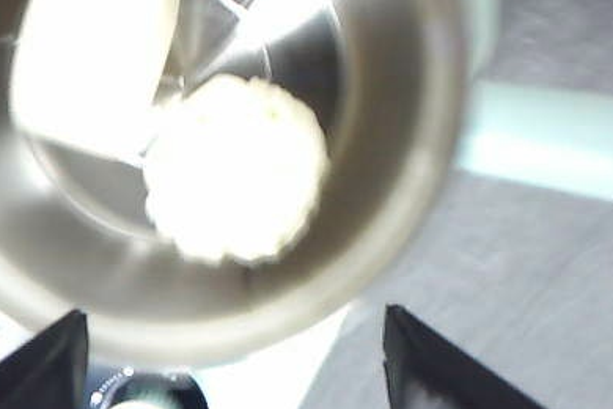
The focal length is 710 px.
### How distant is the steamer at pixel column 378, row 225 from the gripper fingertips? Answer in inches. Format: JSON
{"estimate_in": 2.7}

### How distant is the smooth bun at pixel column 93, row 40 from the gripper fingertips? Answer in inches. Format: JSON
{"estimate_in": 3.8}

### How distant is the ridged bun at pixel column 236, row 169 from the gripper fingertips? Answer in inches. Format: JSON
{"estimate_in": 3.0}

